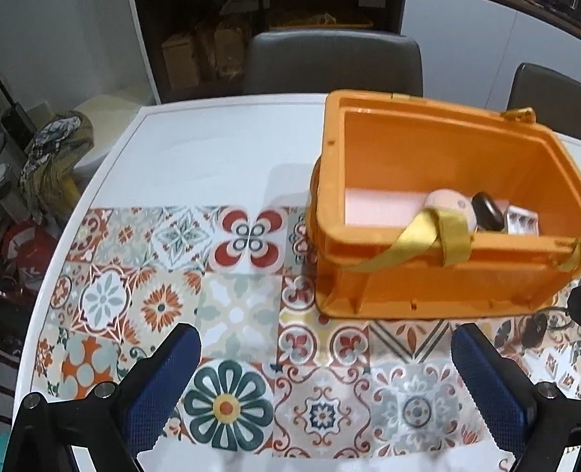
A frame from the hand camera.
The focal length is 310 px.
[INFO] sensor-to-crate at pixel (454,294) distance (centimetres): 27.0
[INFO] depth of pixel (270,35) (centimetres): 52.9
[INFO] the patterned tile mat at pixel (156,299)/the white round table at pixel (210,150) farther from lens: white round table
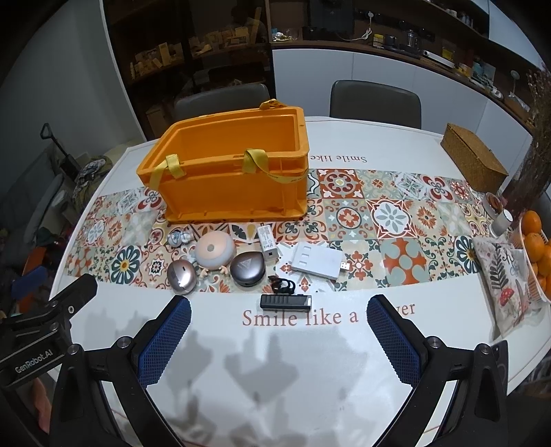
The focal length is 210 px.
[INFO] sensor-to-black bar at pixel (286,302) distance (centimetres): 28.4
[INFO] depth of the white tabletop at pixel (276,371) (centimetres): 25.3
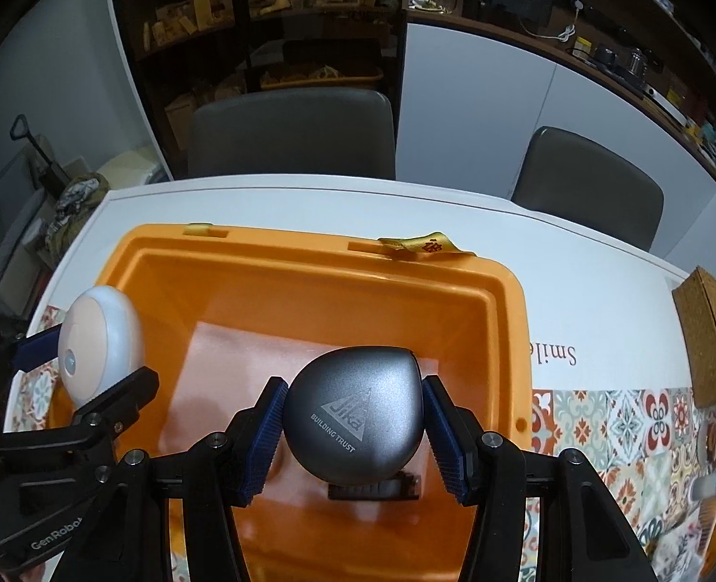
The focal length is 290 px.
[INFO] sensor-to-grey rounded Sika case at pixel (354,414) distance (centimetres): 9.6
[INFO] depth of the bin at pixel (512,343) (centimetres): 14.0
